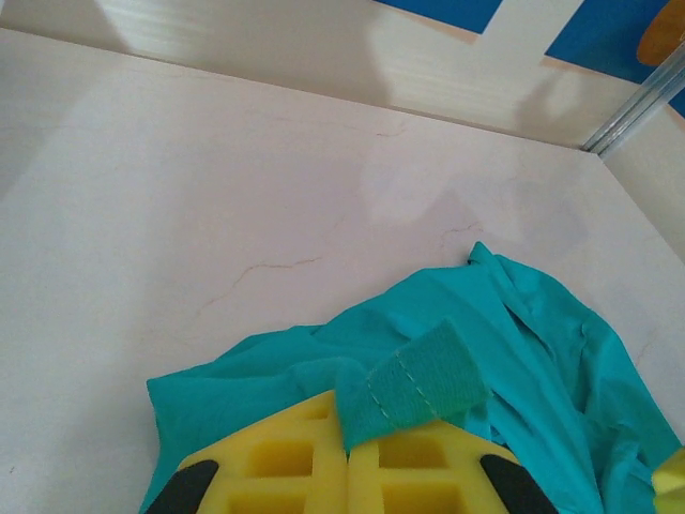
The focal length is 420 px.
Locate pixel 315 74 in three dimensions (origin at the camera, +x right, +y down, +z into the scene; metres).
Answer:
(-0.037, -0.244, 0.562)

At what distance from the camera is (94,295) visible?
0.301m

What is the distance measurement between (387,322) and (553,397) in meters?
0.165

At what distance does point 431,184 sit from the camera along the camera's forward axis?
53.9 cm

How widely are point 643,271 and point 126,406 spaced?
0.671 m

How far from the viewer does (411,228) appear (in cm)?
47.4

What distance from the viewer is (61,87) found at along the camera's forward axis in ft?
1.341

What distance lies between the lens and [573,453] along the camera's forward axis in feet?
1.117

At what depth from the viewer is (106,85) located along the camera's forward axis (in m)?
0.432

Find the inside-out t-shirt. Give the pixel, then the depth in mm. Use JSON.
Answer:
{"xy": [423, 379], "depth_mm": 67}

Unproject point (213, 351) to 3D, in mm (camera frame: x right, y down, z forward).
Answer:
(-95, 70, 309)

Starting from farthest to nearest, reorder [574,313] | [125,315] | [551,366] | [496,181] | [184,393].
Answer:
[496,181], [574,313], [551,366], [125,315], [184,393]

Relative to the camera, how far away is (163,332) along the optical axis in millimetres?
304

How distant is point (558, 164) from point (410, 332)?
1.731 ft

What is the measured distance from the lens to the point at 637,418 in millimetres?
387

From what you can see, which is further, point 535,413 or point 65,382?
point 535,413

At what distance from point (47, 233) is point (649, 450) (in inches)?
20.88

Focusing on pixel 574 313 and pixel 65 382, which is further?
pixel 574 313
